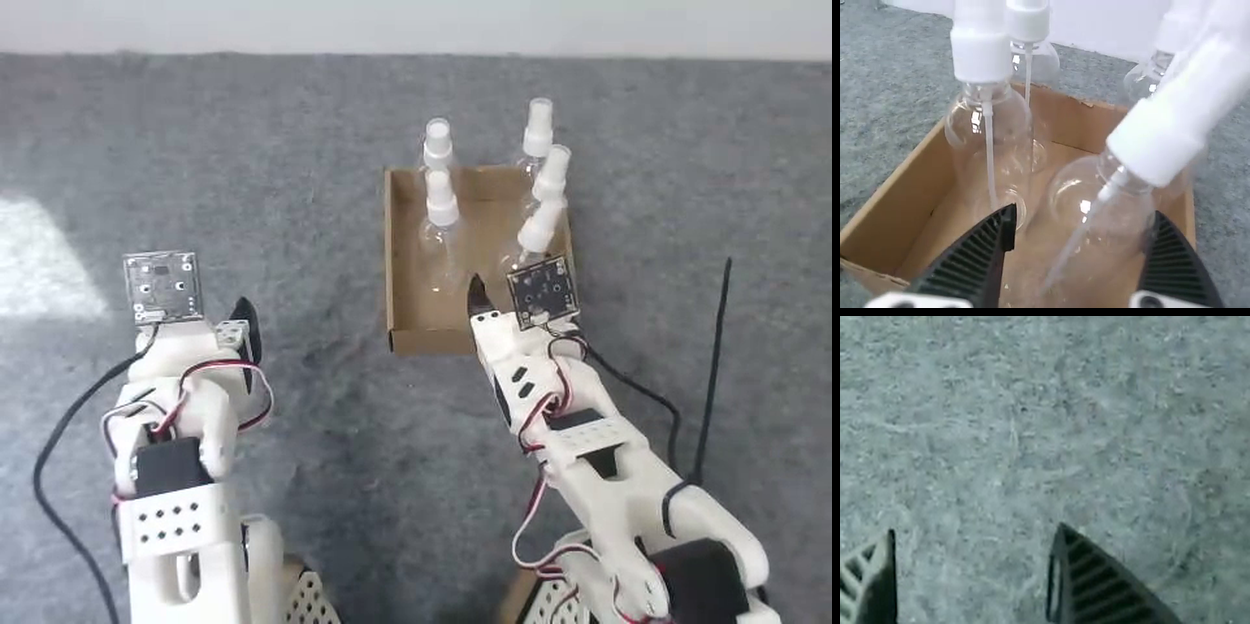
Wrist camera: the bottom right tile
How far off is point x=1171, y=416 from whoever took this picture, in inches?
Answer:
8.9 inches
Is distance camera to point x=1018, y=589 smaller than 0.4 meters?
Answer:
yes
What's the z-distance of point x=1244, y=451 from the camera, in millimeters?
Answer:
221 millimeters
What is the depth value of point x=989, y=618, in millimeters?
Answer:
196 millimeters
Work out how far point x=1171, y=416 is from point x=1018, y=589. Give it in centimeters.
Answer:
7.8 centimeters
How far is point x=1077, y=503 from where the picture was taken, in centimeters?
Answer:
21.1 centimeters
